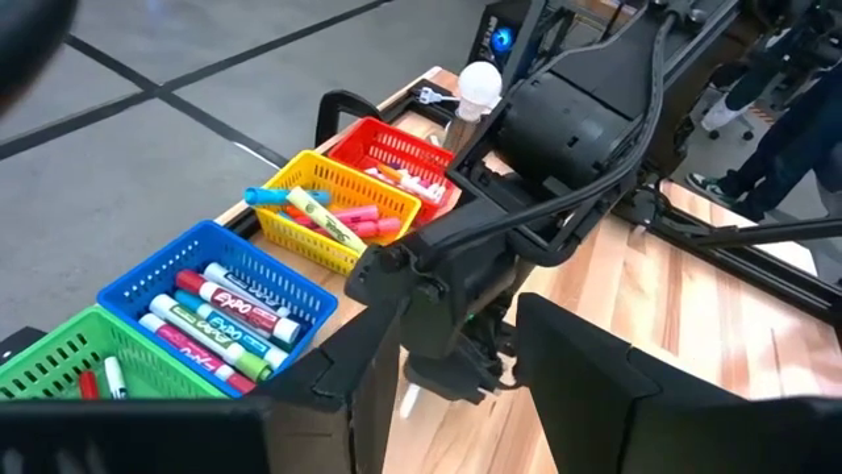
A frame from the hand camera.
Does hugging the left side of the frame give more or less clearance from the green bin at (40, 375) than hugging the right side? less
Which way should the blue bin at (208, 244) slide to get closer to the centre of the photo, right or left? right
